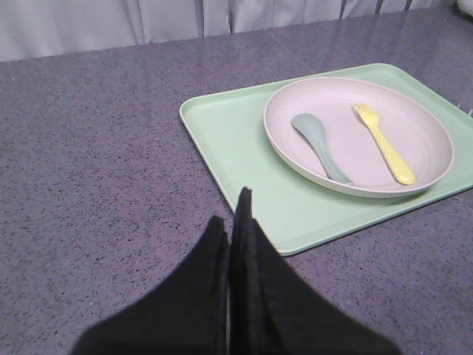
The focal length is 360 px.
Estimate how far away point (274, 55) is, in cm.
64.4
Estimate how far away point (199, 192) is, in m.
0.39
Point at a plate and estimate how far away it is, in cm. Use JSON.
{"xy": [414, 131], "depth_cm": 47.0}
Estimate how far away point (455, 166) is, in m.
0.44
